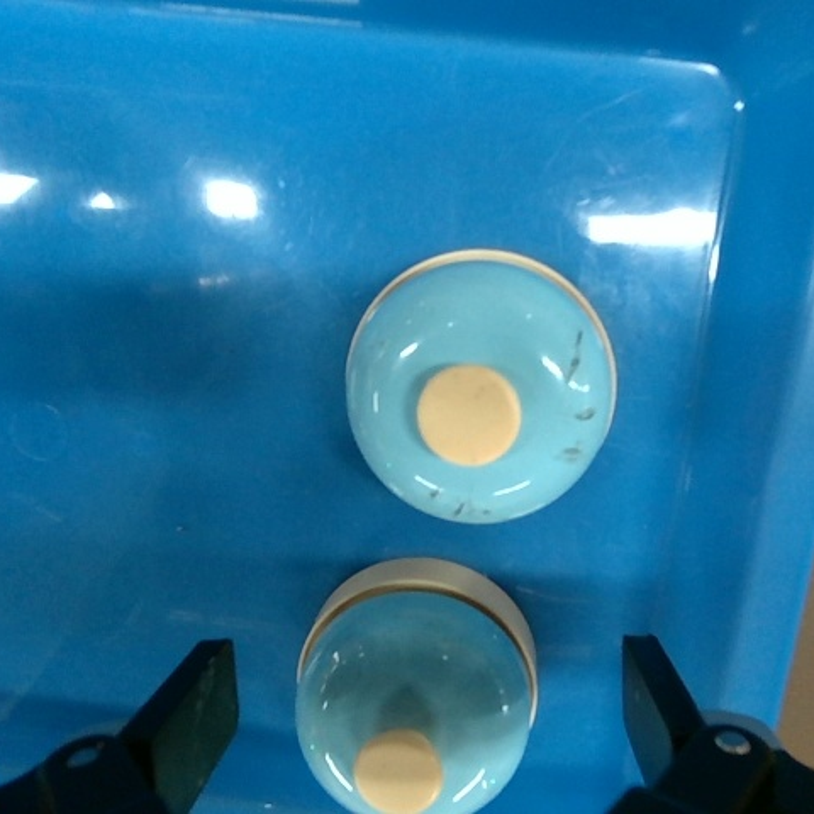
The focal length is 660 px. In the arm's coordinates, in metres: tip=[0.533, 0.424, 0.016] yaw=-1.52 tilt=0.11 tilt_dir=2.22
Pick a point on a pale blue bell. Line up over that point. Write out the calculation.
Pale blue bell: pixel (419, 687)
Spot straight below the gripper: (428, 648)
Offset right in the image ~ 0.000 m
Offset up in the image ~ -0.001 m
Image right, in the arm's axes = (cos(yaw), sin(yaw)) = (cos(-1.52), sin(-1.52)) = (0.051, -0.999)
Image up, in the arm's axes = (-sin(yaw), cos(yaw)) = (0.999, 0.051)
Move = offset right * image right + offset up * image up = 0.000 * (0.051, -0.999) + (-0.001) * (0.999, 0.051) = (-0.001, 0.000) m
New position = tip + move = (0.533, 0.424) + (-0.001, 0.000) = (0.532, 0.424) m
Length of the move = sqrt((-0.001)**2 + 0.000**2) = 0.001 m
Already lined up (within 0.02 m)? 0.001 < 0.02, so yes
